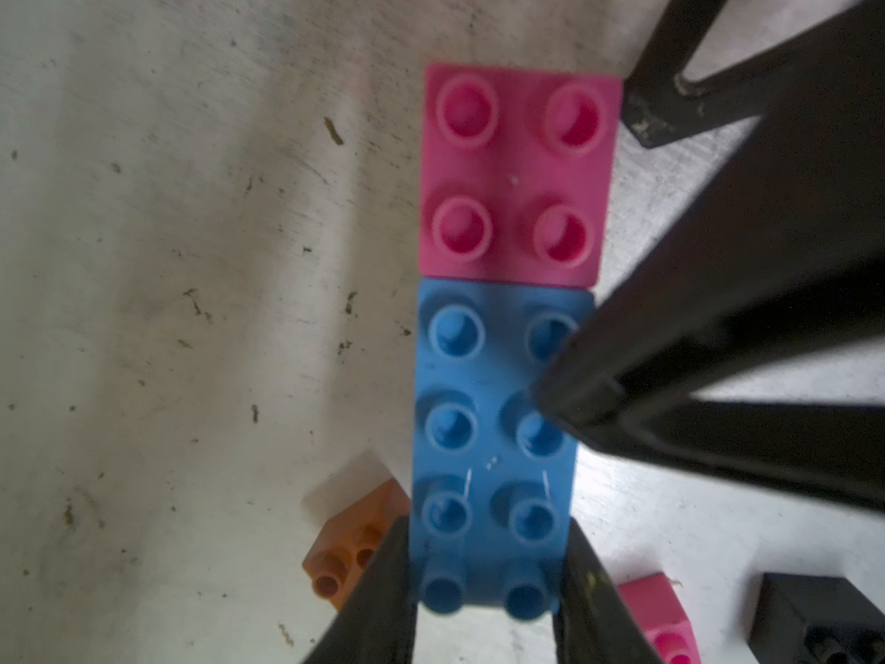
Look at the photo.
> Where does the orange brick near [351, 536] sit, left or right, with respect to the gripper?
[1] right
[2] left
[2]
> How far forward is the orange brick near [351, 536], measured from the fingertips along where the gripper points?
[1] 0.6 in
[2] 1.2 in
[1]
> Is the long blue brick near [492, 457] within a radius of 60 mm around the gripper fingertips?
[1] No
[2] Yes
[2]
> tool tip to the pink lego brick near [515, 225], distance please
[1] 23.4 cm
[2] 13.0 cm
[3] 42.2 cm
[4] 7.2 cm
[4]
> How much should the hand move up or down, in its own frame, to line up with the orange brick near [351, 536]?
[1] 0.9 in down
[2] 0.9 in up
[1]
